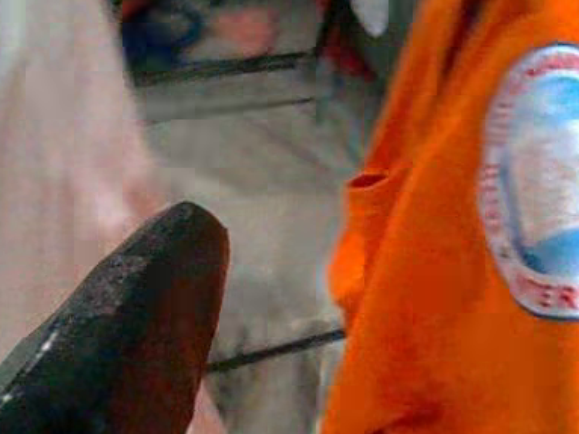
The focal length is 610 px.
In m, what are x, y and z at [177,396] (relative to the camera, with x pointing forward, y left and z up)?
(0.083, 0.014, -0.024)

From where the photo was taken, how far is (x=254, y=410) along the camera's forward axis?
882 millimetres

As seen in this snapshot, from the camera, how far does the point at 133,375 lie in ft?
0.23

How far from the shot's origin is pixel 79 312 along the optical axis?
0.07m

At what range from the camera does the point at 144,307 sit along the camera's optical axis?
2.87 inches

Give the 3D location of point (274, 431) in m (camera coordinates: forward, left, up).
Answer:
(0.866, 0.019, -0.303)

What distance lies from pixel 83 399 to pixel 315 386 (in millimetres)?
876

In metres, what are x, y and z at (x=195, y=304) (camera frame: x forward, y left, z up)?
(0.090, 0.013, -0.013)

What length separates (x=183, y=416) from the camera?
87 millimetres

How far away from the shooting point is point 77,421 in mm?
62

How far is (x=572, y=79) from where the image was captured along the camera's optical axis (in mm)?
176

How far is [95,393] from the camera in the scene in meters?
0.06

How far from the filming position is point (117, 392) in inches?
2.58
